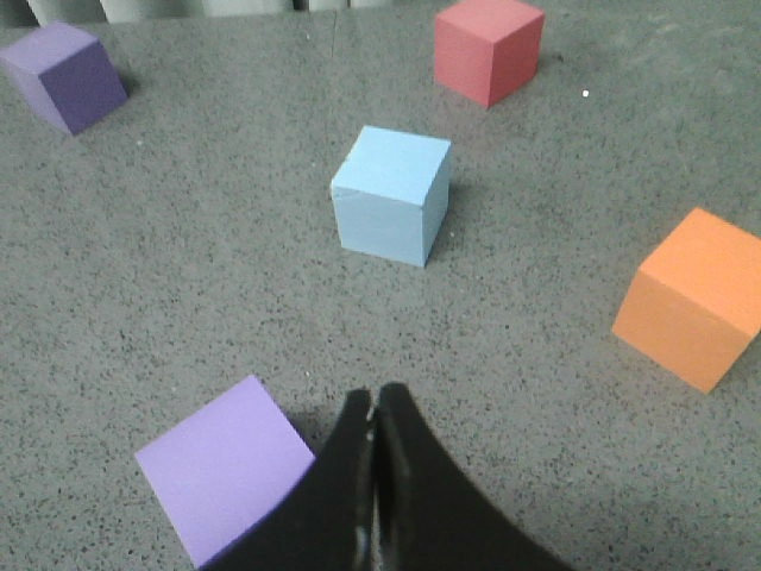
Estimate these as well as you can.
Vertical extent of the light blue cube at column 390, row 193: 0.06 m
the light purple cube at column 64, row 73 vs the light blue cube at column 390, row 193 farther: the light purple cube
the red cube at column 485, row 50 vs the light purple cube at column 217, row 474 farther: the red cube
